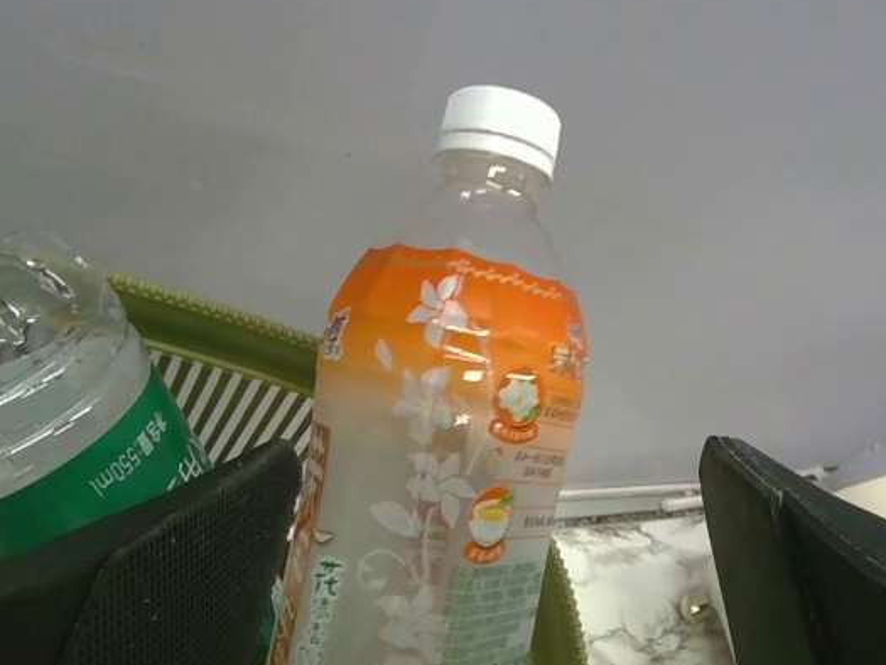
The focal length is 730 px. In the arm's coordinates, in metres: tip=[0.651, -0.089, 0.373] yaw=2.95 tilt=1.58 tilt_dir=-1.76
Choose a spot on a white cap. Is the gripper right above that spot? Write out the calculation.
White cap: pixel (498, 120)
Spot straight below the gripper: (497, 453)
Gap right in the picture: about -0.018 m
Gap up in the picture: about 0.069 m
Picture right, in the arm's axes = (cos(yaw), sin(yaw)) = (cos(2.95), sin(2.95)) = (-0.982, 0.190)
Picture up, in the arm's axes = (-sin(yaw), cos(yaw)) = (-0.190, -0.982)
Move = gap right * picture right + gap up * picture up = -0.018 * (-0.982, 0.190) + 0.069 * (-0.190, -0.982) = (0.005, -0.071) m
Goal = tip + move = (0.651, -0.089) + (0.005, -0.071) = (0.656, -0.160) m
Distance to move = sqrt(0.005^2 + (-0.071)^2) = 0.071 m
Lined up (within 0.02 m)? 0.071 >= 0.02, so no
